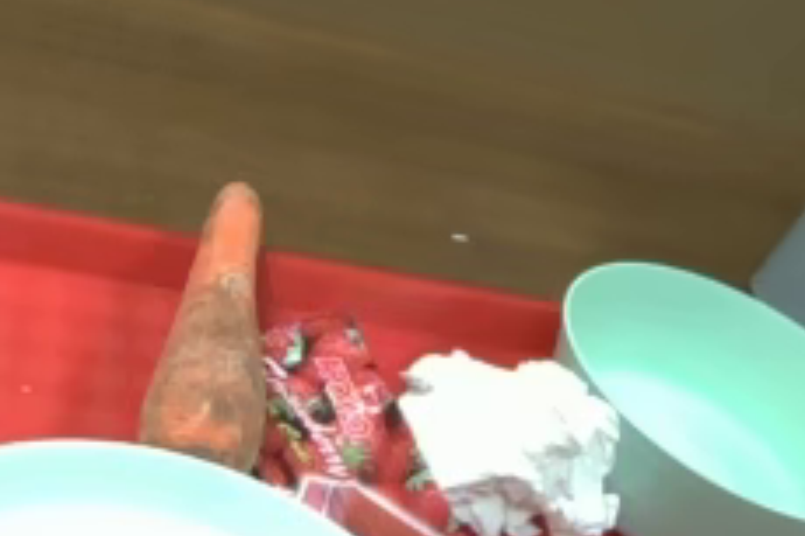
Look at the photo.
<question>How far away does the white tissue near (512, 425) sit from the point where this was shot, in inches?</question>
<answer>I'd estimate 13.0 inches.</answer>
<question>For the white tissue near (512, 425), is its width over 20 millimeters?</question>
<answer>yes</answer>
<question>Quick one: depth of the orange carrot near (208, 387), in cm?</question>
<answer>31.6 centimeters or so.</answer>
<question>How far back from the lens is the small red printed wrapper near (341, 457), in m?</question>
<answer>It's about 0.343 meters away.</answer>
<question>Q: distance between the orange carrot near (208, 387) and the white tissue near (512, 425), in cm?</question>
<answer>My estimate is 9.0 centimeters.</answer>
